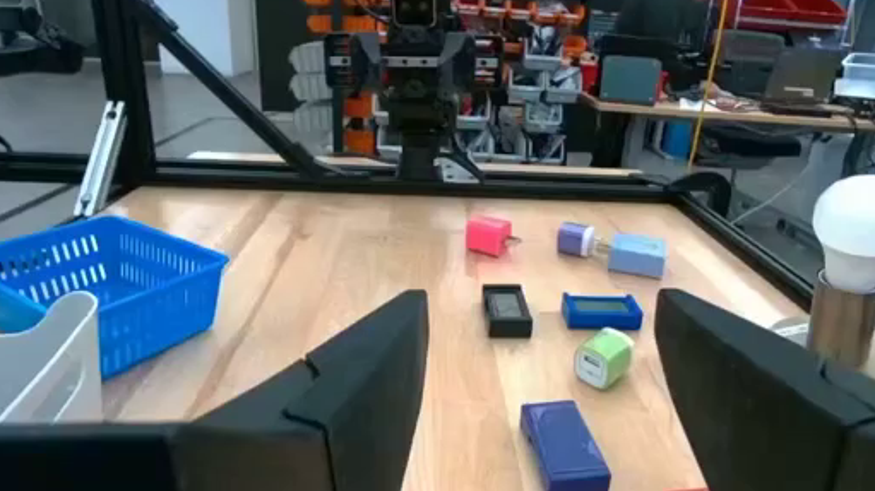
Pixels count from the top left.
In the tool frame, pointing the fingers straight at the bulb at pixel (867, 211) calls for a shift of 22.6 centimetres right and 6.3 centimetres down.
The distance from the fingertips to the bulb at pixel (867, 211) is 32.6 centimetres.
